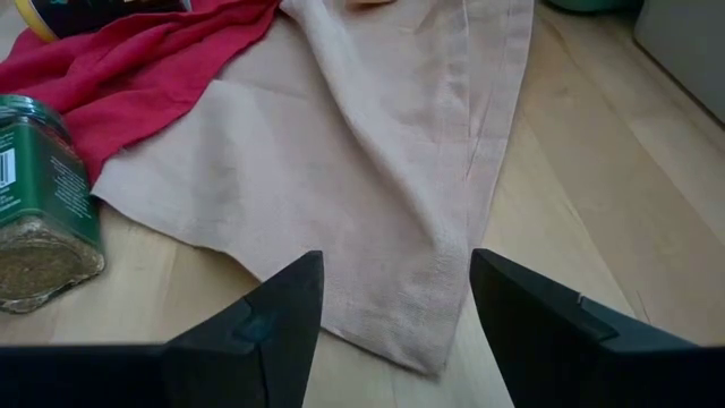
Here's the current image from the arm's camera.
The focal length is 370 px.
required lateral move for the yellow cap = Left.
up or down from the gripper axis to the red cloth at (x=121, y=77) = Up.
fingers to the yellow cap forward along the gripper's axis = 197 millimeters.
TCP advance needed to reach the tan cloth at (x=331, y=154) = 99 millimeters.
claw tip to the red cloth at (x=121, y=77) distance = 250 millimeters.
